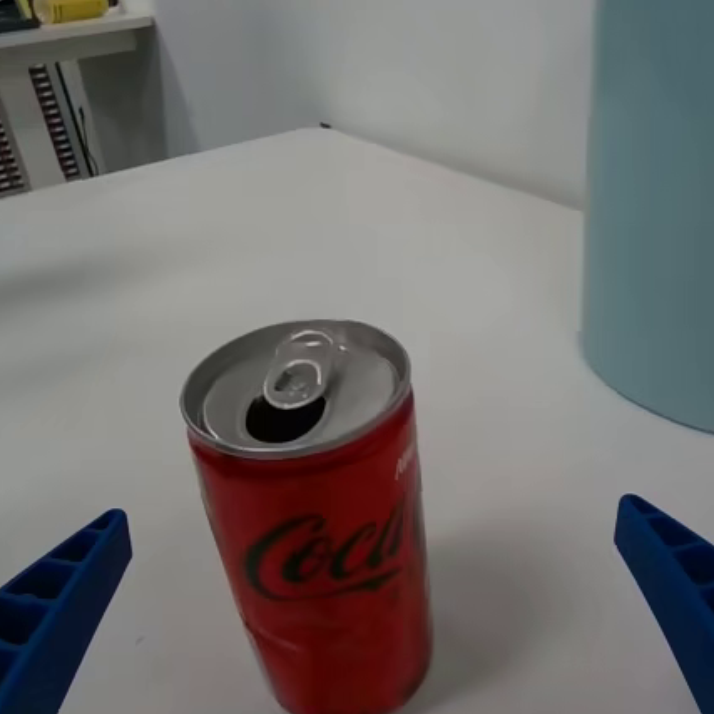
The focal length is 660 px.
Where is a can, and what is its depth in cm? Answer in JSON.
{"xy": [318, 532], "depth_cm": 14.0}
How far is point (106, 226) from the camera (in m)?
0.57
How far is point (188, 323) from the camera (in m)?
0.40
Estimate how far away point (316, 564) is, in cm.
14.4
